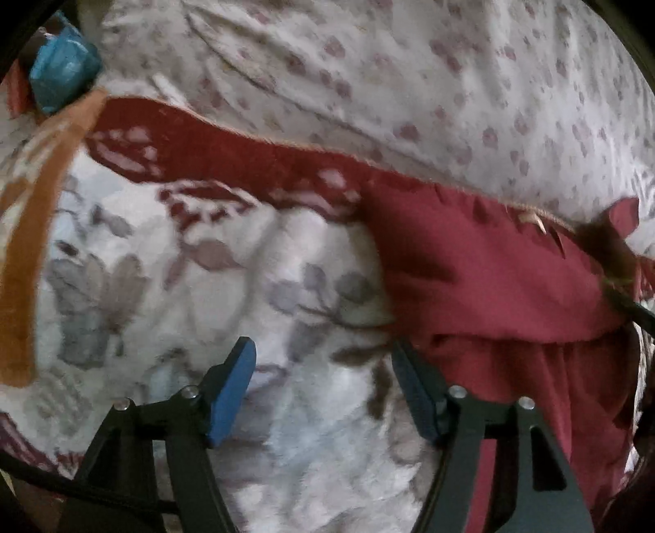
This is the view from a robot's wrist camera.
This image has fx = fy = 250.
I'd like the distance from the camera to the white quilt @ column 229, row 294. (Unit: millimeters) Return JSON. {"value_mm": 173}
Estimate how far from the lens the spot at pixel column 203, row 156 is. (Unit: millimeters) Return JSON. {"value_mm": 255}
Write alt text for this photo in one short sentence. Two dark gripper fingers reach over a maroon cloth and floral bedding.
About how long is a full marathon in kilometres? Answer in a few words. About 42 kilometres
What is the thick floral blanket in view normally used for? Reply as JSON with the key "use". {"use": "keeping a person warm in bed"}
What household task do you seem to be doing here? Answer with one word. Tidying
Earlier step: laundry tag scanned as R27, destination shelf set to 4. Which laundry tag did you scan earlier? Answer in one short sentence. The laundry tag I scanned was R27.
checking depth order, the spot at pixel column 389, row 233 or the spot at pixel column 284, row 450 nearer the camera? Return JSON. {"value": "spot at pixel column 284, row 450"}
